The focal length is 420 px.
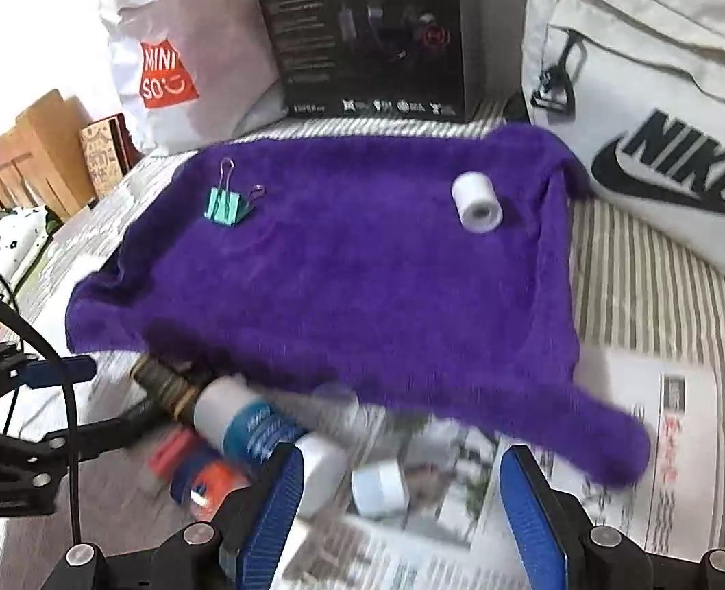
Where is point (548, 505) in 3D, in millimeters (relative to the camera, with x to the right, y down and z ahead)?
(40, 46, 77)

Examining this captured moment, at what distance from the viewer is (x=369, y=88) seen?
16.23 inches

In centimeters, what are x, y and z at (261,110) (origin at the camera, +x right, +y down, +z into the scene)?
(-12.4, -22.3, 46.6)

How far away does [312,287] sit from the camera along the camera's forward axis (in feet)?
0.90

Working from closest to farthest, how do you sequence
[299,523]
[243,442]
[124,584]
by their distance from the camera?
[124,584] → [299,523] → [243,442]

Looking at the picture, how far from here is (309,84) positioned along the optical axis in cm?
43.4

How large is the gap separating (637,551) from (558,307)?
0.14 metres

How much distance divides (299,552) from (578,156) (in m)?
0.31

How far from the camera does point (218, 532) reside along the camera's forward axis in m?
0.07

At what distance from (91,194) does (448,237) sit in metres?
0.93

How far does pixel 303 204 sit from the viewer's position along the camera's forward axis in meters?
0.34

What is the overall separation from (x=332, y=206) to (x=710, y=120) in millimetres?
282

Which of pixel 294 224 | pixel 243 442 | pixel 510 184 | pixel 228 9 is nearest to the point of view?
pixel 243 442

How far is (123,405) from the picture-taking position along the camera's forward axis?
0.813 ft

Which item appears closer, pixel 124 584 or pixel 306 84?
pixel 124 584

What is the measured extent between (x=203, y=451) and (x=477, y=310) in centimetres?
17.0

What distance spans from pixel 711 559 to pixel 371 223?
28.4 cm

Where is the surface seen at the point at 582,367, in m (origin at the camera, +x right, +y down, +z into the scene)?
(0.116, 0.036, 0.199)

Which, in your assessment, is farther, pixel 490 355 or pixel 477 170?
pixel 477 170

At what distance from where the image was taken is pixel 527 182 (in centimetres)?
28.3

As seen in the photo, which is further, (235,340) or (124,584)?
(235,340)

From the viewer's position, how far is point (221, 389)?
0.20 meters

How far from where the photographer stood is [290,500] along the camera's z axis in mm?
99
